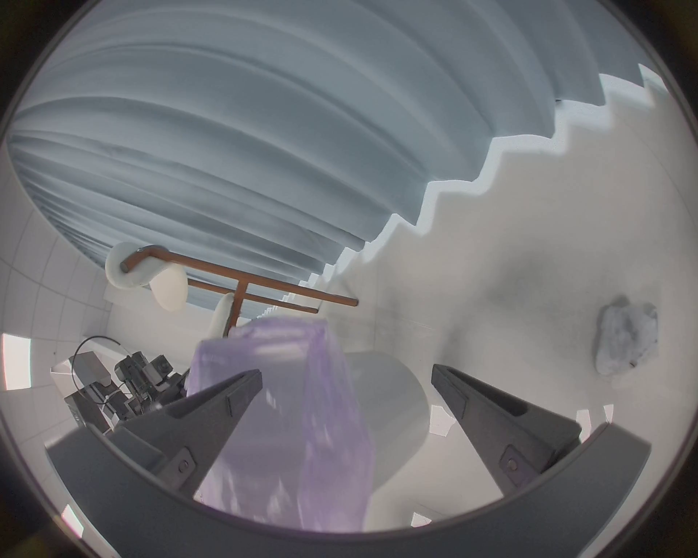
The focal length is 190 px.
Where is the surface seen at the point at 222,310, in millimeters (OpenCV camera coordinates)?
(-336, 84, 444)

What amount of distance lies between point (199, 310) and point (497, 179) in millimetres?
3239

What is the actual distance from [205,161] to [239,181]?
0.348 feet

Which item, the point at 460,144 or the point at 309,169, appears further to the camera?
the point at 309,169

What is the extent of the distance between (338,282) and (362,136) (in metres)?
0.581

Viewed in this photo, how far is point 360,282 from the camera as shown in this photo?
2.237ft

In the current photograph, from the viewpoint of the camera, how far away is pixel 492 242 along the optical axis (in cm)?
31.3

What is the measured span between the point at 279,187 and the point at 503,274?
0.562 metres

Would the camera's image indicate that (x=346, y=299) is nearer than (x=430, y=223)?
No

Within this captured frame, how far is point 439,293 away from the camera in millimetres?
398

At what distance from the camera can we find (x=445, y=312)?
37.1 centimetres

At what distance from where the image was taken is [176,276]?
1.663 feet

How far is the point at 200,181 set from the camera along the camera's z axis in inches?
15.62

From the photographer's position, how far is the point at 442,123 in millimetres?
265

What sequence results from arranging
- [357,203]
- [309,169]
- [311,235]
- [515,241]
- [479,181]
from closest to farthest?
1. [515,241]
2. [479,181]
3. [309,169]
4. [357,203]
5. [311,235]

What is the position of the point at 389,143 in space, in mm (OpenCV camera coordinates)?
(97, -323, 384)

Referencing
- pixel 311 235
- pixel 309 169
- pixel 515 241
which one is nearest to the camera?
pixel 515 241

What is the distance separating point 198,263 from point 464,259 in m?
0.642

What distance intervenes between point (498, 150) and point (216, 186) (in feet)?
2.390

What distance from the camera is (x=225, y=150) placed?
0.358 metres

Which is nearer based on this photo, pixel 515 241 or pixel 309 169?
pixel 515 241

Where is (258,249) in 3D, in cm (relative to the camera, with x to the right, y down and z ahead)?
(-38.7, -12.8, 76.1)

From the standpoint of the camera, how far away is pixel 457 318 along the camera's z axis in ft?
1.128
